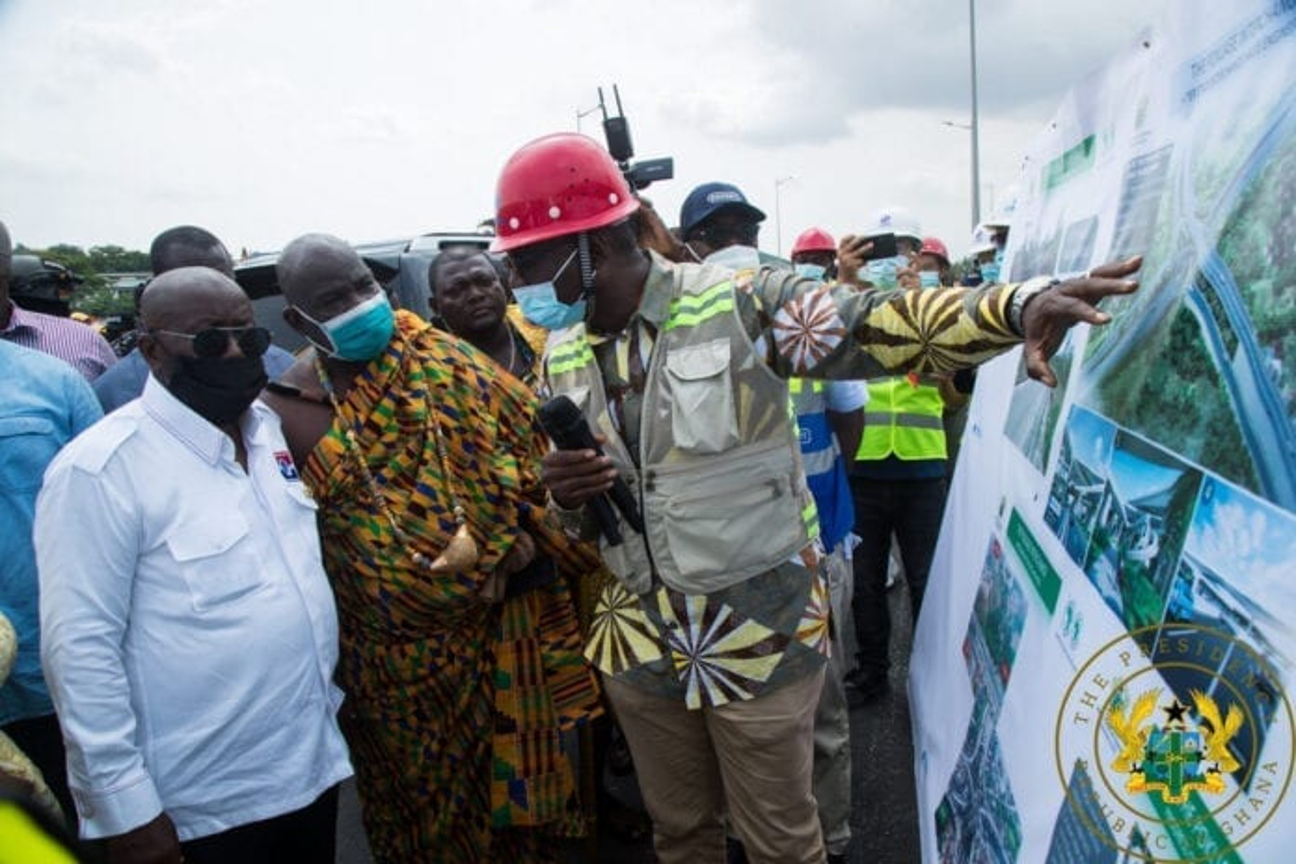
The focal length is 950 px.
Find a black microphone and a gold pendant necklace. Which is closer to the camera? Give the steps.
Black microphone: at (583, 440), depth ≈ 143.3 cm
Gold pendant necklace: at (460, 539), depth ≈ 172.9 cm
Comparison: 143.3 < 172.9
Closer: black microphone
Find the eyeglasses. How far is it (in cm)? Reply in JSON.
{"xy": [222, 339], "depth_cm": 146.9}
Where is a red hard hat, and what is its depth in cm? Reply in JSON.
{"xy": [557, 190], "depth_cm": 149.5}
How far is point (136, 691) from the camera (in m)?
1.368
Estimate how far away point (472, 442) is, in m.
1.826
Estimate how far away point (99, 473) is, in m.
1.332
